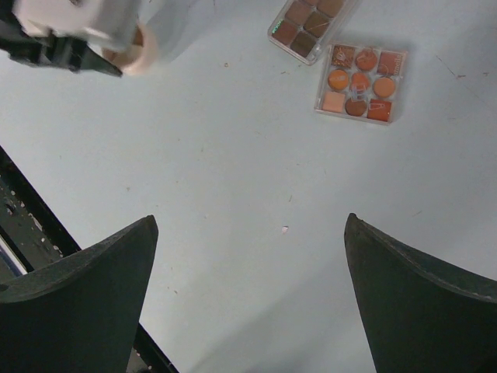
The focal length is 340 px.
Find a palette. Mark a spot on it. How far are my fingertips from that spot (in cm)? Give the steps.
Where the fingertips would meet: at (249, 224), depth ≈ 14.9 cm
Palette: at (363, 67), depth ≈ 30.2 cm
Forward = object depth - fingertip depth = 30.2 - 14.9 = 15.3 cm
Right of the fingertips ≈ 10.1 cm
Down from the fingertips ≈ -12.4 cm
Straight-line distance = √(forward² + right² + down²) = √(15.3² + 10.1² + (-12.4)²) = 22.1 cm
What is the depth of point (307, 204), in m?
0.32
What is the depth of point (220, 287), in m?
0.34
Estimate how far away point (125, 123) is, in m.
0.35
